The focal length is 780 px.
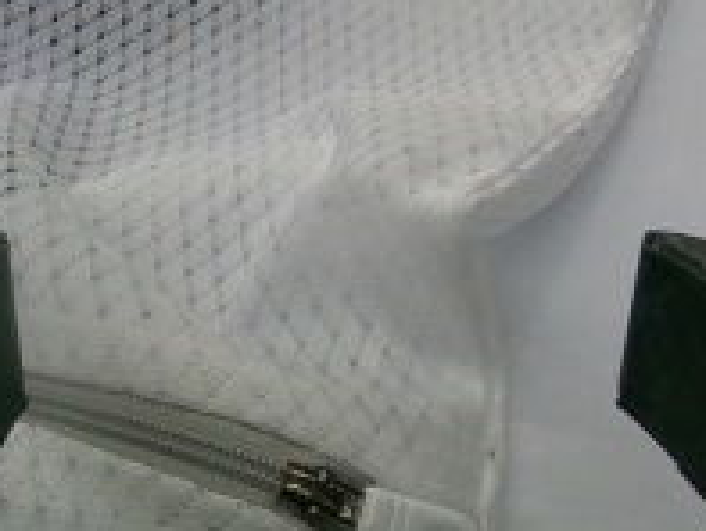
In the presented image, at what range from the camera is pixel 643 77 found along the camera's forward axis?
8.91 inches

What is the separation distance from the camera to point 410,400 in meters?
0.15

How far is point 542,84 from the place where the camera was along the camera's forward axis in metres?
0.22

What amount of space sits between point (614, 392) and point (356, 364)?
0.169ft

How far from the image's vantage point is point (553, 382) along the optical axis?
162 mm

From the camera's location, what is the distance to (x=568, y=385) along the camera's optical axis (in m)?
0.16

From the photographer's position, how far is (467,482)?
0.15 metres

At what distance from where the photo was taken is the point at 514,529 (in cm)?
14.3

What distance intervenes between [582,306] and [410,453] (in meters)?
0.06

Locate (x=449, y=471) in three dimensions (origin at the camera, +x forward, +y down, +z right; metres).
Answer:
(0.146, 0.038, 0.017)

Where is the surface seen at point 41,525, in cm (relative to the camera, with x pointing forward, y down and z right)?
(11.2, 3.9, -4.6)

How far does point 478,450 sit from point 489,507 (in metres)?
0.01

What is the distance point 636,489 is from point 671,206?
7.6 cm

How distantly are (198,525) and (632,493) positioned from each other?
0.265ft

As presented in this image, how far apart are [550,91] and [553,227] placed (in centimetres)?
4.5

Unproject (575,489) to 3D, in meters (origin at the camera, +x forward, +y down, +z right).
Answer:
(0.147, 0.041, 0.040)

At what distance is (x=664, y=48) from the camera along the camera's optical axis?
0.770ft

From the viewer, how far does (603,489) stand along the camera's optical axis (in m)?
0.15
